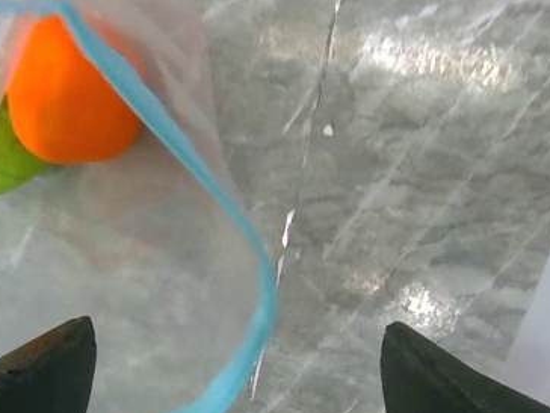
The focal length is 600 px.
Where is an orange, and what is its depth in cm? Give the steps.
Position in the image: (70, 120)
Opposite edges: (21, 55), (103, 160)
Size in the image = √((103 - 21)² + (160 - 55)²) = 133 px
Physical size ≈ 6.4 cm
Distance = focal length × physical size / size in the image = 600 × 6.4 / 133 = 28.9 cm
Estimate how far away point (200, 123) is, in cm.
31.1
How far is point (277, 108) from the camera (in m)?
0.29
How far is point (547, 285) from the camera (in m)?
0.14
